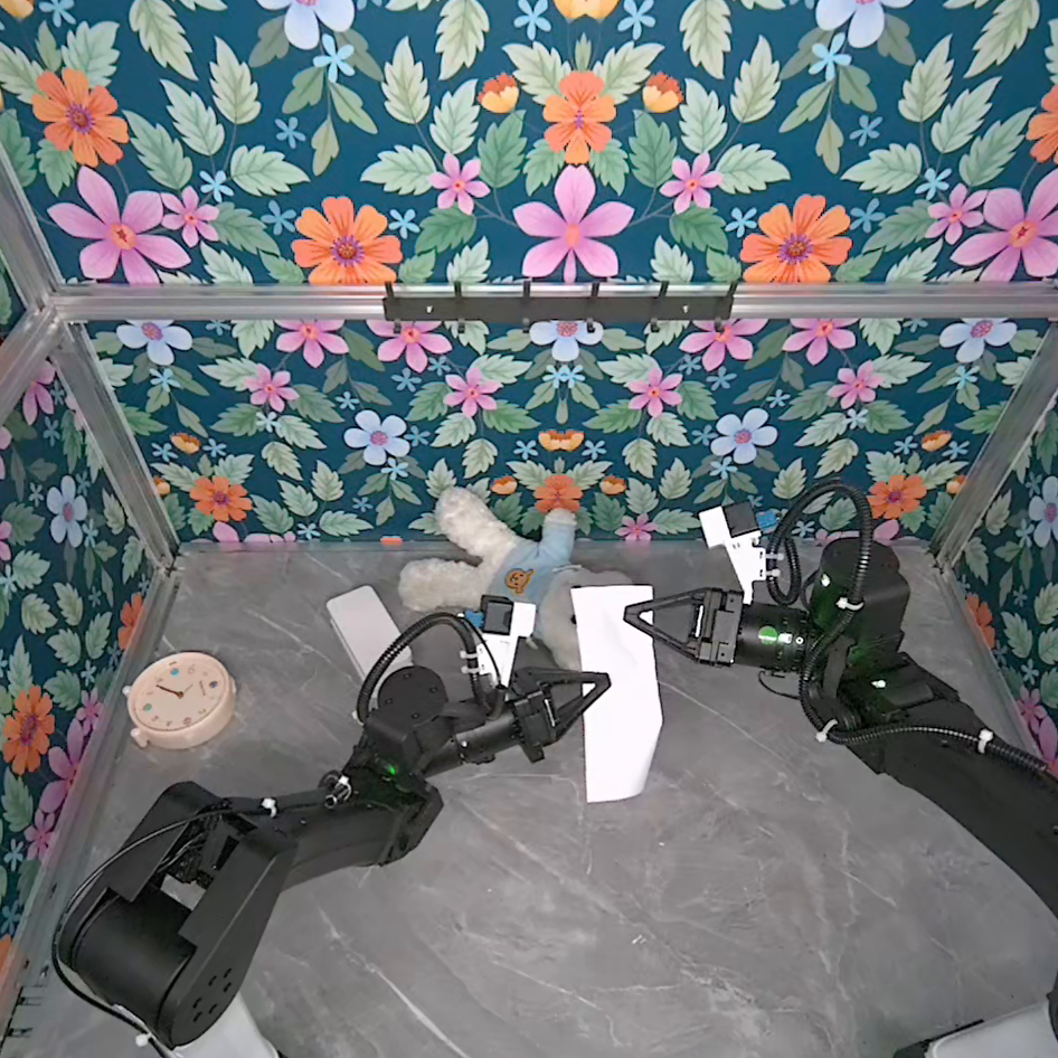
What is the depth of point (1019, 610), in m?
1.106
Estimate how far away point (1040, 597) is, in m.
1.062
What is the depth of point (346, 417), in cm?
109.0
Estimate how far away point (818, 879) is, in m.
0.907
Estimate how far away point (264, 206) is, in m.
0.871
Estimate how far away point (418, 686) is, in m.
0.677
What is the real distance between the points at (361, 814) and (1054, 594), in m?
0.915
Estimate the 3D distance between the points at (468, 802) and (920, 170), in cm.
84.1
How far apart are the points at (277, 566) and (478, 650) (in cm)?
56.8
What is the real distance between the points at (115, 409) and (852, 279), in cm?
92.7
